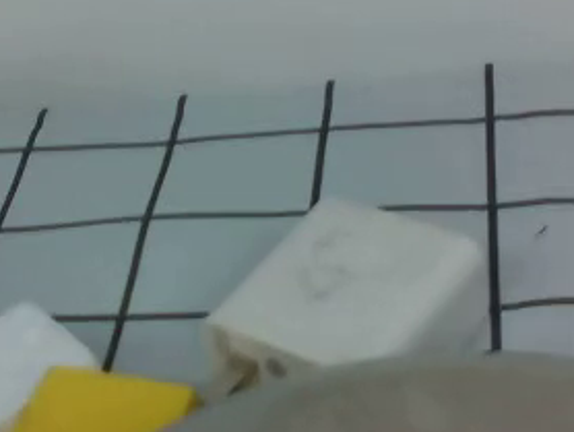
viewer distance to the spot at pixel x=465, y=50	43.5 cm
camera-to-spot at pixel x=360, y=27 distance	43.2 cm
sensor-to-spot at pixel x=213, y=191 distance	41.0 cm
